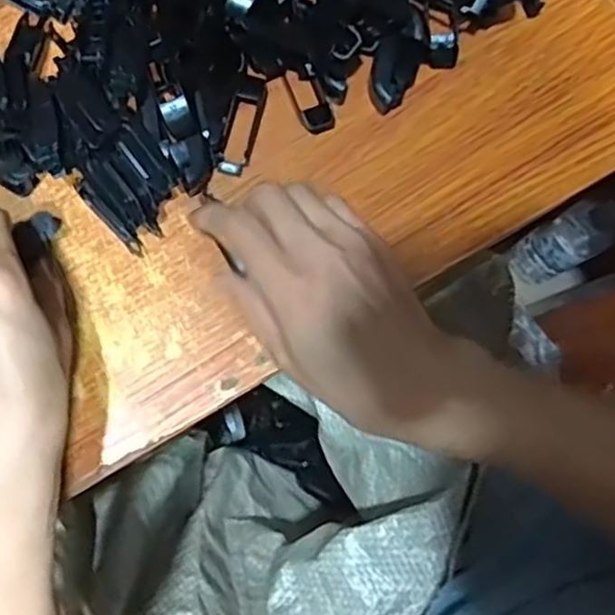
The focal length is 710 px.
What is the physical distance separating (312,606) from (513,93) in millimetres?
324

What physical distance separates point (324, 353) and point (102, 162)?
0.142 meters

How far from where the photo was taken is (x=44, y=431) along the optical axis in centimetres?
26.7

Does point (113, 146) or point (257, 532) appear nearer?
point (113, 146)

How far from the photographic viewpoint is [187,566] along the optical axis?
0.475 m

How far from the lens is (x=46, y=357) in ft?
0.890

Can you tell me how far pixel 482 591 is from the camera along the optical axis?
434mm

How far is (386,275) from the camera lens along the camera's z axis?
31.5 centimetres

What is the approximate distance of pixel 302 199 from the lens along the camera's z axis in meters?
0.325

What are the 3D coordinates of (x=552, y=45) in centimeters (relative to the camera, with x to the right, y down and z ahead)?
(13.1, -14.4, 39.3)

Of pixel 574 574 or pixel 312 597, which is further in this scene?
pixel 312 597

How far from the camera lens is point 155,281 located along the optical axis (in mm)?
349

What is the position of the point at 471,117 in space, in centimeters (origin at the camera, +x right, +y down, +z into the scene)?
(8.5, -10.2, 38.1)

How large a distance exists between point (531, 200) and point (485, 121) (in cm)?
4.8

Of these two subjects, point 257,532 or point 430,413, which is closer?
point 430,413

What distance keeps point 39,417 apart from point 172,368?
88 millimetres

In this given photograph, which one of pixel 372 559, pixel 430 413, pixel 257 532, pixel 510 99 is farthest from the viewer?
pixel 257 532

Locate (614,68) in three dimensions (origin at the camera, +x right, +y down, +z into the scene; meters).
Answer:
(0.164, -0.132, 0.399)

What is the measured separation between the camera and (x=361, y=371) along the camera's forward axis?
298 mm

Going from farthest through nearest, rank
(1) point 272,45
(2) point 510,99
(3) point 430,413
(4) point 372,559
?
1. (4) point 372,559
2. (2) point 510,99
3. (1) point 272,45
4. (3) point 430,413

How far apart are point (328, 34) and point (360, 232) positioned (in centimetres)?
10.8

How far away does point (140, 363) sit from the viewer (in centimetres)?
34.2

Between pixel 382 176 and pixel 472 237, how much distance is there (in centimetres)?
5.4
